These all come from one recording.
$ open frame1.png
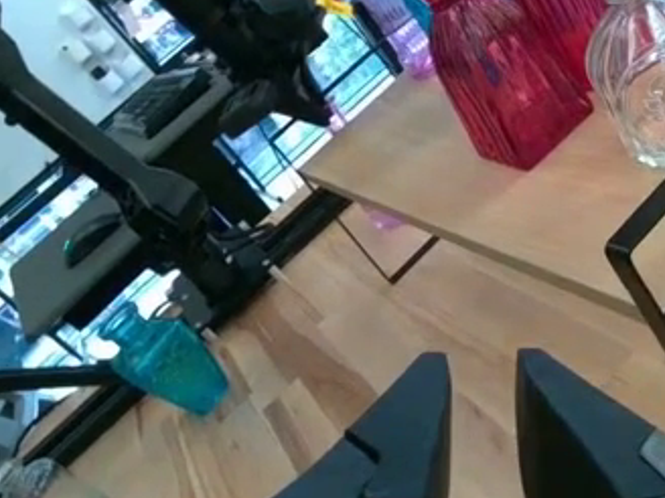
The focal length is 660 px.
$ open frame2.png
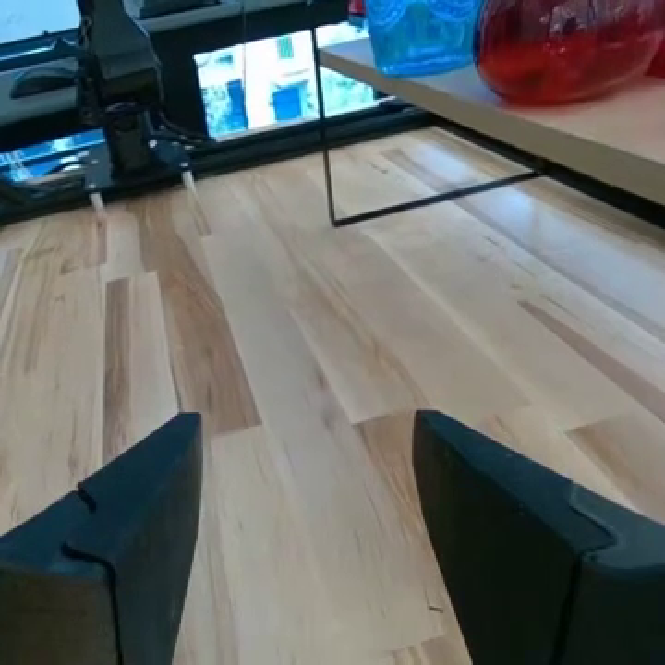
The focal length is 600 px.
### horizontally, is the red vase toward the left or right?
right

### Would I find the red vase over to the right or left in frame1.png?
right

